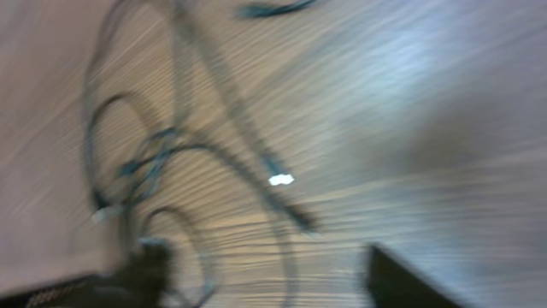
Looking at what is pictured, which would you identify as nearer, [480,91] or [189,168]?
[480,91]

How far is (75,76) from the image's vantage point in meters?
0.378

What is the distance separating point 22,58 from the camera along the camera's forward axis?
43.9 centimetres

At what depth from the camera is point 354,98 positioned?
0.212 m

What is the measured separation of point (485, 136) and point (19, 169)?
0.694m

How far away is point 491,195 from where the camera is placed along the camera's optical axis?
0.594 ft

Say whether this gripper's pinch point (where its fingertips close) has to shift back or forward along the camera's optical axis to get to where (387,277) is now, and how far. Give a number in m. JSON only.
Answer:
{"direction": "back", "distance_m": 0.023}

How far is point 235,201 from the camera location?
28.2 centimetres

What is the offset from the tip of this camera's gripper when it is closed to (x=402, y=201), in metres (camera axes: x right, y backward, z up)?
(0.099, -0.113, -0.002)

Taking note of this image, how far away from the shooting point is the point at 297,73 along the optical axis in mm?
230

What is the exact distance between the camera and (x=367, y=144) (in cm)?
21.3

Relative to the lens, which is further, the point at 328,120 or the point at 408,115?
the point at 328,120

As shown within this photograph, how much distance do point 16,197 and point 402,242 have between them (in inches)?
26.70

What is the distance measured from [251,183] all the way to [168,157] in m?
0.113

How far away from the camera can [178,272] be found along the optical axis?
345 millimetres

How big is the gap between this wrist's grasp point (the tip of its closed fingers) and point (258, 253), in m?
0.197

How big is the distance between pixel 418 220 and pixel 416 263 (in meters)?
0.035

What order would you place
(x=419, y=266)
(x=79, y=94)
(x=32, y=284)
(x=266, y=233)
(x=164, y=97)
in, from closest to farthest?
(x=419, y=266) → (x=266, y=233) → (x=164, y=97) → (x=79, y=94) → (x=32, y=284)

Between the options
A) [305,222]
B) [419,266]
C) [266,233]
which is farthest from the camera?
[266,233]

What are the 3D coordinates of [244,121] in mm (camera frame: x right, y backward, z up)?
(-25, -262, 29)

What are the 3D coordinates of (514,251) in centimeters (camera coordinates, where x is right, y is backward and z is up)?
(16.0, -18.0, -6.4)

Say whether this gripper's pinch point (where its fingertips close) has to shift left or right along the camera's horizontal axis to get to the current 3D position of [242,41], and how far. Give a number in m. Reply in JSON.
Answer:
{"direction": "left", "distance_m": 0.026}

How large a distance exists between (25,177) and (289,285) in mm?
532

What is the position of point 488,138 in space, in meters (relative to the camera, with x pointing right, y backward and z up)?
(0.140, -0.177, 0.009)

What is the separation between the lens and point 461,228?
19.3 cm

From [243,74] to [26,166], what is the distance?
48.7 centimetres

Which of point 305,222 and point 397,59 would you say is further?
point 305,222
